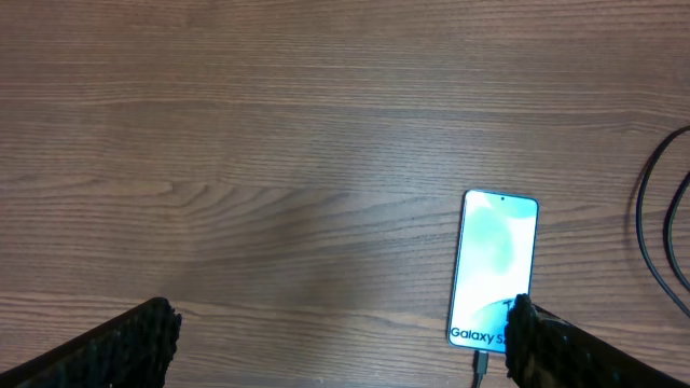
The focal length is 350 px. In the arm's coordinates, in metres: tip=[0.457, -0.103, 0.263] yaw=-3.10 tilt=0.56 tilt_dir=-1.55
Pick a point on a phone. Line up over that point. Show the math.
Phone: at (499, 215)
Going straight down, the gripper lands at: (341, 253)
Error right in the image: about 0.160 m
Error up in the image: about 0.040 m
Image right, in the arm's axes = (cos(yaw), sin(yaw)) = (cos(-3.10), sin(-3.10)) = (-0.999, -0.042)
Image up, in the arm's axes = (-sin(yaw), cos(yaw)) = (0.042, -0.999)
Move = error right * image right + error up * image up = 0.160 * (-0.999, -0.042) + 0.040 * (0.042, -0.999) = (-0.158, -0.047) m
Goal = tip + move = (0.457, -0.103) + (-0.158, -0.047) = (0.299, -0.150) m
Length of the move = sqrt((-0.158)^2 + (-0.047)^2) = 0.165 m
Lined up already (within 0.02 m)? 0.165 >= 0.02, so no
